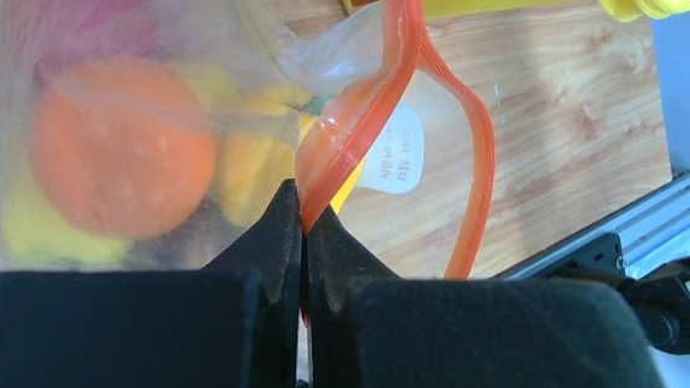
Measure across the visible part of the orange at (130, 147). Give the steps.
Physical size: about 10.3 cm
Opposite edges: (30, 138), (215, 156)
Apparent size = sqrt((215 - 30)^2 + (156 - 138)^2) = 186 px
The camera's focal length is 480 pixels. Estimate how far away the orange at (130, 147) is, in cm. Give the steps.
Distance = focal length * physical size / apparent size = 480 * 10.3 / 186 = 26.6 cm
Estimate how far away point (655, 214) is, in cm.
60.6
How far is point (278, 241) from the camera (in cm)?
9.7
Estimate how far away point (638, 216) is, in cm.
58.8
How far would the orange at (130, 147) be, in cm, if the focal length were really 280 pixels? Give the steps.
Distance = focal length * physical size / apparent size = 280 * 10.3 / 186 = 15.5 cm
